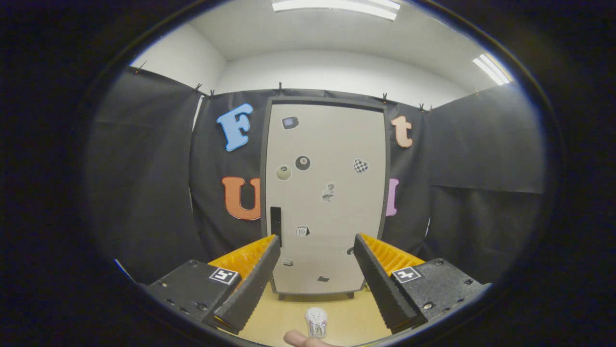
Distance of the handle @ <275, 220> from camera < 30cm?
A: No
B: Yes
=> A
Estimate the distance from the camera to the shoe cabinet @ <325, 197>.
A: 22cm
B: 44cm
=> B
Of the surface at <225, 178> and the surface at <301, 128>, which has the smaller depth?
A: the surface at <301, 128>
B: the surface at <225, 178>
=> A
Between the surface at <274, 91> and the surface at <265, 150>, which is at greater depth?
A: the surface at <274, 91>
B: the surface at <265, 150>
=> A
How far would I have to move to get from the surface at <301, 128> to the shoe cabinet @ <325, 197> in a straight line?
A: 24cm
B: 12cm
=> A
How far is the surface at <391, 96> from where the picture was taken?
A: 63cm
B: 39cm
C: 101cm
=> C
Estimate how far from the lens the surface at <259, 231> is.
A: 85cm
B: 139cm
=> A
